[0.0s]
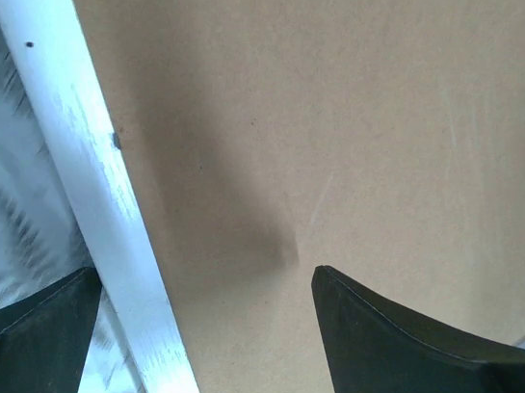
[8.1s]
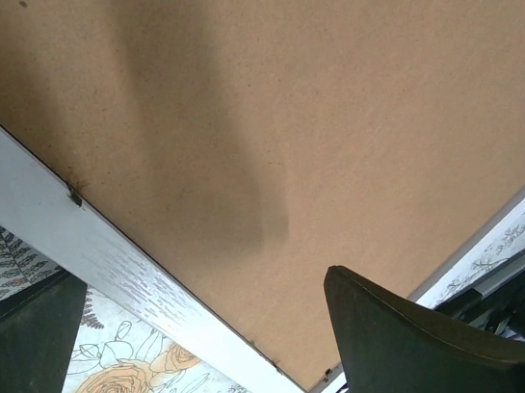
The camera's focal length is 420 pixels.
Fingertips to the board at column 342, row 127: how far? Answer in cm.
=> Approximately 7.7 centimeters
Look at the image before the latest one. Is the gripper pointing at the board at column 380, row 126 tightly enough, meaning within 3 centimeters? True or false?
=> False
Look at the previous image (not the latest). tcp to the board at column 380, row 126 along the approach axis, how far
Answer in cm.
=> Approximately 6.8 centimeters
